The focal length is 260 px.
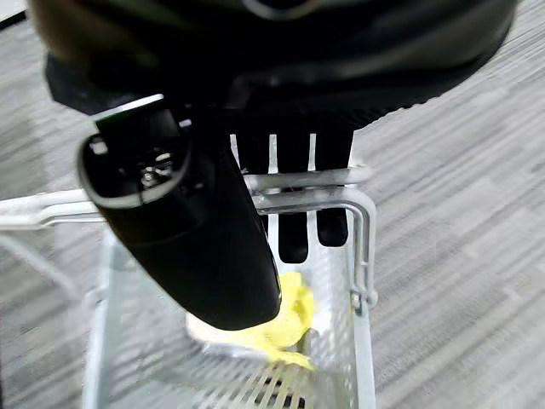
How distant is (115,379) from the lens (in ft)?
0.90

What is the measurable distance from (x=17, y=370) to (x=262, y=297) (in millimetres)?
905

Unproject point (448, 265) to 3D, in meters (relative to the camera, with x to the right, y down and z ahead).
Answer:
(0.416, 0.122, 0.607)

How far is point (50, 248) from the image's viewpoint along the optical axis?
0.77 meters

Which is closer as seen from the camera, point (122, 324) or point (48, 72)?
point (48, 72)

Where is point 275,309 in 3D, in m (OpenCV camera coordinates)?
(0.001, 0.037, 0.098)

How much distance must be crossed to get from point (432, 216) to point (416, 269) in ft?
0.50

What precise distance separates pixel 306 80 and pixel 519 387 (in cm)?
74.4

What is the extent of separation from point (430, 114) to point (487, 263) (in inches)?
19.24

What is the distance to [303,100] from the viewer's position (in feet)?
0.17

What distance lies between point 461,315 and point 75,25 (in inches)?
28.55

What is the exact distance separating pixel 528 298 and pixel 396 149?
47.6cm

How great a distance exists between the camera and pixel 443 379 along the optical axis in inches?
20.12

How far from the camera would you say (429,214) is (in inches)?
26.37

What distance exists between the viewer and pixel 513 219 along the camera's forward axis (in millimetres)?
637

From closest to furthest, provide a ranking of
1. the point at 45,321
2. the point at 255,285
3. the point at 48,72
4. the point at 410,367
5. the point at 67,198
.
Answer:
the point at 48,72 → the point at 255,285 → the point at 67,198 → the point at 410,367 → the point at 45,321

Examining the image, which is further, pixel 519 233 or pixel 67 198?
pixel 519 233

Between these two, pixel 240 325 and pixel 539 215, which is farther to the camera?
pixel 539 215

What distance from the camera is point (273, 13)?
4.2cm

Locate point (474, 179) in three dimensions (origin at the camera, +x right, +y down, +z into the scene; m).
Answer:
(0.552, -0.093, 0.700)

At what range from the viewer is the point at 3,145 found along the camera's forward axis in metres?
1.02

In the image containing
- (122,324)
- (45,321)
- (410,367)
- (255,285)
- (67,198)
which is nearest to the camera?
(255,285)

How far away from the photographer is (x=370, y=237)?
0.14m
